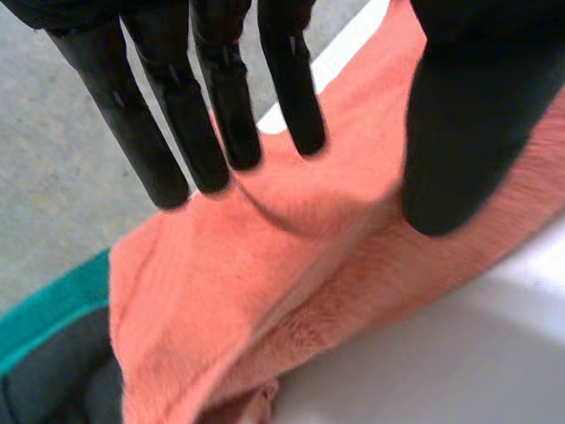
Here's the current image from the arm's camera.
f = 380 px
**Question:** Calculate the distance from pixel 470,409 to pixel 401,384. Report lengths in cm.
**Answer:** 2.5 cm

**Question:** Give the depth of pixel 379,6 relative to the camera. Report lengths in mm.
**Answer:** 625 mm

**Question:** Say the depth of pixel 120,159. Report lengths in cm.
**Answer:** 59.1 cm

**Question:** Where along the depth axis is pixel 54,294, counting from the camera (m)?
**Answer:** 0.303 m

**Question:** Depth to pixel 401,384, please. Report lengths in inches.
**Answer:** 5.4 in

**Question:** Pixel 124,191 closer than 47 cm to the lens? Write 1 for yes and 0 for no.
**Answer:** 0

